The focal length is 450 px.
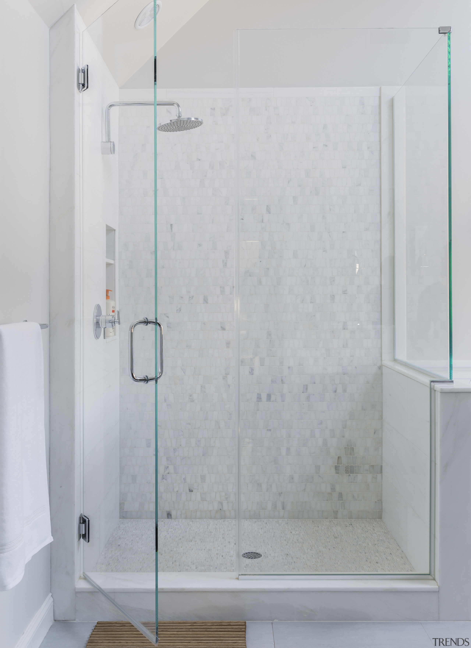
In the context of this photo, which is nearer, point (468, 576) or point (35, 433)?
point (35, 433)

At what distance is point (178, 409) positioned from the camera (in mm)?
2387

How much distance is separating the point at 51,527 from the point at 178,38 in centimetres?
248

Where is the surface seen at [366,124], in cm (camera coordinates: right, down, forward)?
(54, -82, 185)

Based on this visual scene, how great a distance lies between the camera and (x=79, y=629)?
5.57 ft

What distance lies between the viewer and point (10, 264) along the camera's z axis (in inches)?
55.2

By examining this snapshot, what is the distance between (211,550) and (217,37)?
103 inches

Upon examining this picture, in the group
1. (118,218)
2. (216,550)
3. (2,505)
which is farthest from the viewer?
(216,550)

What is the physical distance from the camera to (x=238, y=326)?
6.20 feet

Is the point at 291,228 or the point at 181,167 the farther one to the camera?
the point at 181,167

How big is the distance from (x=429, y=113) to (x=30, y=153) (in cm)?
155

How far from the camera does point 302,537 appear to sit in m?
1.87

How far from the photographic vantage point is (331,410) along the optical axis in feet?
6.19

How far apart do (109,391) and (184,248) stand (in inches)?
38.6

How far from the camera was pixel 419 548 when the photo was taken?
181cm

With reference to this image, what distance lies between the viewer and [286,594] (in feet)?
5.73

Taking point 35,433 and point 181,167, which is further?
point 181,167

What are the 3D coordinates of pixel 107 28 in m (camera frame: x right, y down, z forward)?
(-0.45, -1.05, 1.61)

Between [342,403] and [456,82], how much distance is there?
1879mm

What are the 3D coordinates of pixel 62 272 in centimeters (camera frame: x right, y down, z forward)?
(-67, -20, 175)

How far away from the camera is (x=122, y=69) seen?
1.55 meters

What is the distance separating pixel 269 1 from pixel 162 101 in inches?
39.9

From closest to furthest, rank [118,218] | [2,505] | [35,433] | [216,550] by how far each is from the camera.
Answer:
[2,505]
[35,433]
[118,218]
[216,550]
